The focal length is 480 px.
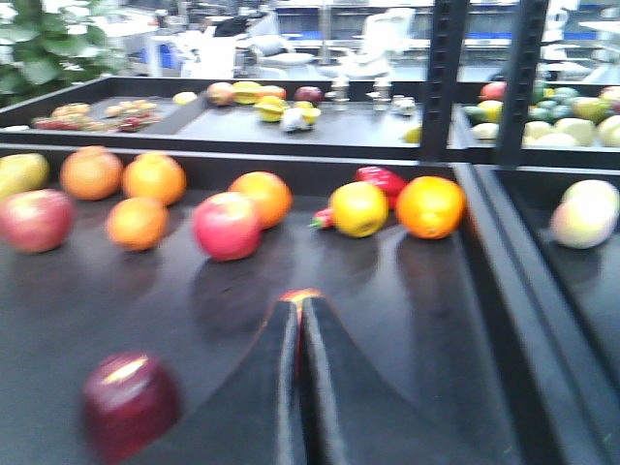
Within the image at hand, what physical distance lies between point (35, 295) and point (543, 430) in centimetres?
57.5

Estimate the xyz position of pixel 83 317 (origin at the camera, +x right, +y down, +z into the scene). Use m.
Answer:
(-0.251, 0.123, 0.569)

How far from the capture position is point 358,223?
704mm

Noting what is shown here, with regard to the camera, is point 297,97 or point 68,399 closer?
point 68,399

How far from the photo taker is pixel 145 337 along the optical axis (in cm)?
53.2

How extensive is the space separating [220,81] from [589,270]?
1.338 metres

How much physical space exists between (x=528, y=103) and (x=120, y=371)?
28.40 inches

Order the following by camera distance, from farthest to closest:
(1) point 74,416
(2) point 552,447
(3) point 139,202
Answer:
(3) point 139,202, (1) point 74,416, (2) point 552,447

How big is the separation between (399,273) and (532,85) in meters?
0.391

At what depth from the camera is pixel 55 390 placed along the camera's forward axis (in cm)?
46.2

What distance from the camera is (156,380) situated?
374 millimetres

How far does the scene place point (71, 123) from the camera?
135.1 centimetres

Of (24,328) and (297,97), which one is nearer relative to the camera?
(24,328)

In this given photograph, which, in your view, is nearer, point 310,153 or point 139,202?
point 139,202

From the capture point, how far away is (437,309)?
1.874 feet

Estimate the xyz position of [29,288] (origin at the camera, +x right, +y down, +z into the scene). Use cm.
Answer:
(-34.7, 9.8, 62.7)

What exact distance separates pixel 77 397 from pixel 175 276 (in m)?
0.217

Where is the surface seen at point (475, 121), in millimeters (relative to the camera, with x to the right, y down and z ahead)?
(472, -242, 1272)

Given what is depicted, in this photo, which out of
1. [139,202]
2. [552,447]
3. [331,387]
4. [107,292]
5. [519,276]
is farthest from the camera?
[139,202]

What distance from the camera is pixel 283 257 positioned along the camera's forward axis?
0.690m

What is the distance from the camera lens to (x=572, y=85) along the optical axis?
1472 millimetres

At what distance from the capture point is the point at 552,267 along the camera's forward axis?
576mm

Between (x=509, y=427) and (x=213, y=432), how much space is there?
1.412ft
